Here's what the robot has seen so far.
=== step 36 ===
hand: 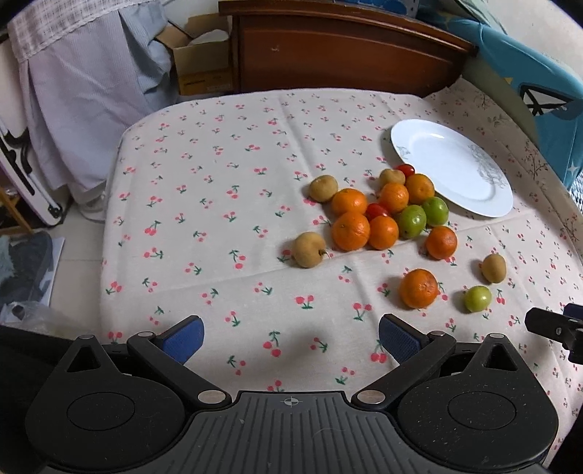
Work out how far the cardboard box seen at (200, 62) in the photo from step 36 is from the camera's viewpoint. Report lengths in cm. 46.7 cm.
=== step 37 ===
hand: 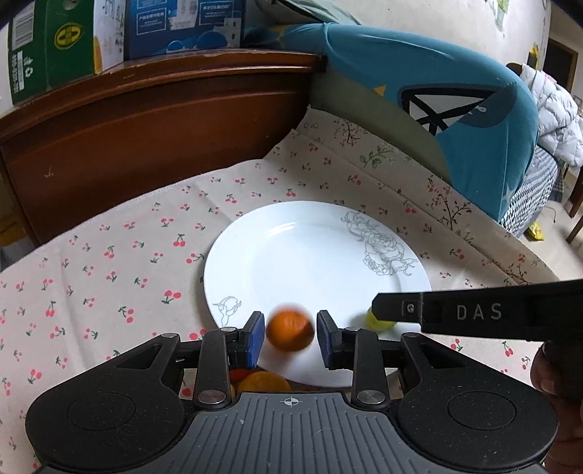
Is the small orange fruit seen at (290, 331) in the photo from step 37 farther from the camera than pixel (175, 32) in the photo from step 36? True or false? False.
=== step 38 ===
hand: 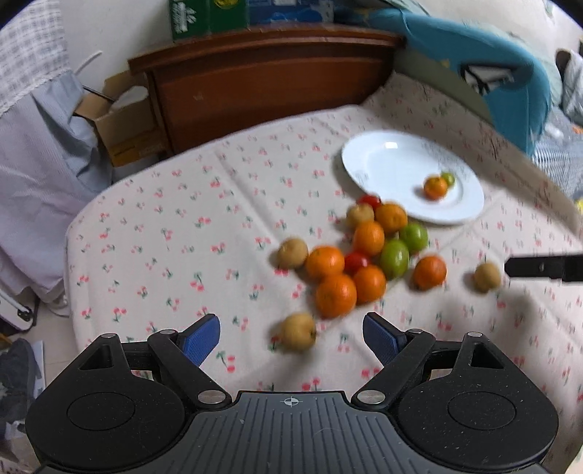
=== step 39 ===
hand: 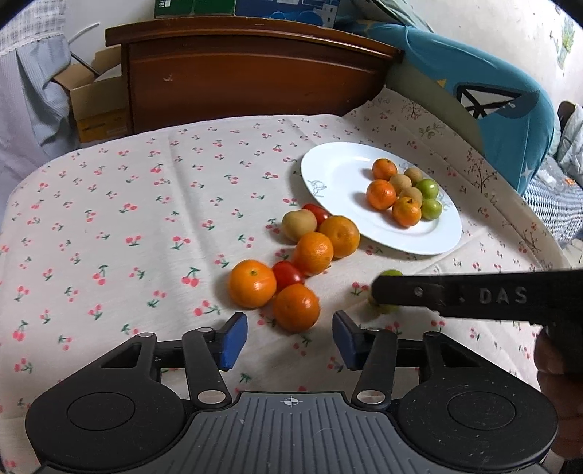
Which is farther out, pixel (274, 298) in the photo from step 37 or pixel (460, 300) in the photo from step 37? Pixel (274, 298) in the photo from step 37.
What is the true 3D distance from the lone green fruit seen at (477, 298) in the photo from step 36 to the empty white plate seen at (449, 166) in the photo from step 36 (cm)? 21.5 cm.
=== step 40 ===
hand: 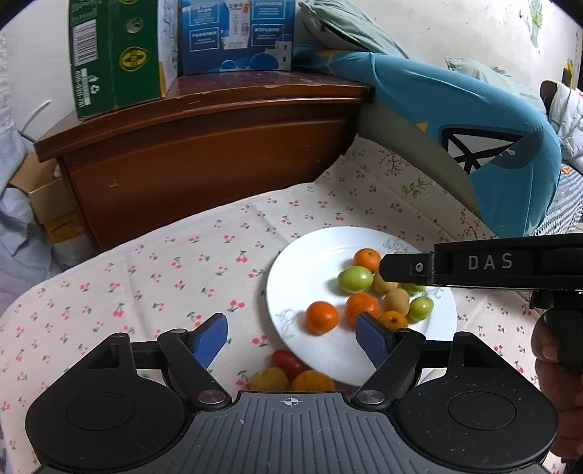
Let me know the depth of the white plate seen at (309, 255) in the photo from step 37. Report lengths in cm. 26.0 cm.
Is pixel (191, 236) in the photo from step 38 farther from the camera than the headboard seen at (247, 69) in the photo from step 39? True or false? False.
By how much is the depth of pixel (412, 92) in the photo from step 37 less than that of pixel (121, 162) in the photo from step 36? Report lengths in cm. 3.9 cm.
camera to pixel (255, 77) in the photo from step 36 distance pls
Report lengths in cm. 41.7 cm.
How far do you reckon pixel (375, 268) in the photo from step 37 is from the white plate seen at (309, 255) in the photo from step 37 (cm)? 6.6 cm.
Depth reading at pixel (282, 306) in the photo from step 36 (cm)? 20.1 cm.
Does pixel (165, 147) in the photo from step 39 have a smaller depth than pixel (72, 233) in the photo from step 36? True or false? True.
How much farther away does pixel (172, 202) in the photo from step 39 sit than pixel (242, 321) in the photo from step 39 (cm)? 10.2 cm.
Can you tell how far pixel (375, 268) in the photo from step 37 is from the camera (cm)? 25.7 cm.
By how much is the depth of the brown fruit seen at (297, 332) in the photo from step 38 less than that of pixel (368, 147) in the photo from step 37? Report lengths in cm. 12.6 cm.
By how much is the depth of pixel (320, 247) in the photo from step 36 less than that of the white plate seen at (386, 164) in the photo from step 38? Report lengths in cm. 13.3 cm.
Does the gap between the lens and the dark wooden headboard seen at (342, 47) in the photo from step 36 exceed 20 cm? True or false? True.
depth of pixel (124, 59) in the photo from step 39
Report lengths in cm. 26.3 cm.
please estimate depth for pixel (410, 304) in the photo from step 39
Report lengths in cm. 14.1 cm.
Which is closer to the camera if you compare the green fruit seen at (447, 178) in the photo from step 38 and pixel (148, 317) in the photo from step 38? Pixel (148, 317) in the photo from step 38.
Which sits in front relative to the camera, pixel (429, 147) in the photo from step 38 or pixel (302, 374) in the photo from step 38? Pixel (302, 374) in the photo from step 38.
